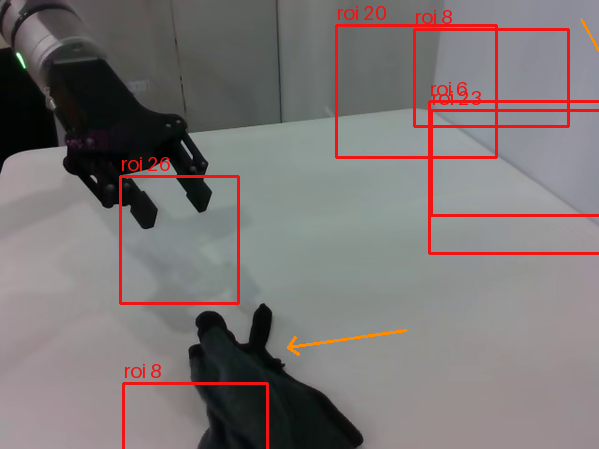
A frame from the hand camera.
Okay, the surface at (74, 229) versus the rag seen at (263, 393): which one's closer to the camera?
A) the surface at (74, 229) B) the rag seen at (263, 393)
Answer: B) the rag seen at (263, 393)
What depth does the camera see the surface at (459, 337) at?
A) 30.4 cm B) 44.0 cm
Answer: B) 44.0 cm
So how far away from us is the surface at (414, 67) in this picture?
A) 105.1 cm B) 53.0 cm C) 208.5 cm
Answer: A) 105.1 cm
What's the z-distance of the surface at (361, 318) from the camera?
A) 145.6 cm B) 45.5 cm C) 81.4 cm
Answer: B) 45.5 cm
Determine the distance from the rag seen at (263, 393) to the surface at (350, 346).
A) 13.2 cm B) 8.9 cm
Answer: B) 8.9 cm
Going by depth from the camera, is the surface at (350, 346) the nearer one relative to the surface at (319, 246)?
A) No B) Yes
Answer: B) Yes
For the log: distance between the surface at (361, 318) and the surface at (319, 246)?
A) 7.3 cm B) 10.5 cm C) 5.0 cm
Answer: B) 10.5 cm
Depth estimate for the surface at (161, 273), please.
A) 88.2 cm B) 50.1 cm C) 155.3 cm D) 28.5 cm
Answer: B) 50.1 cm
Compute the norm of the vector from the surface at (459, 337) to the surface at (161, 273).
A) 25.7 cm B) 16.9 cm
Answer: A) 25.7 cm
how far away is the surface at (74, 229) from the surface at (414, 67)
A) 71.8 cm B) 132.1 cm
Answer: A) 71.8 cm
